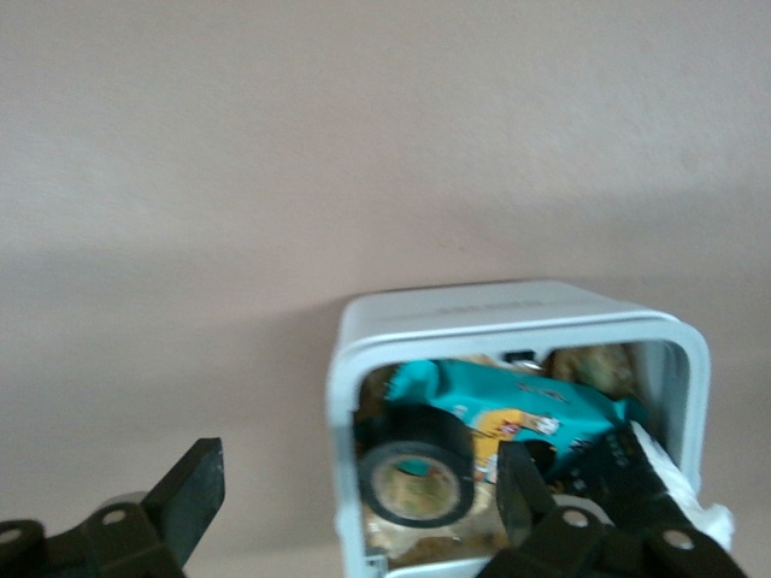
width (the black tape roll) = 4.2 centimeters
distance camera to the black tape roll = 18.0 centimeters
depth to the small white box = 18.0 centimeters
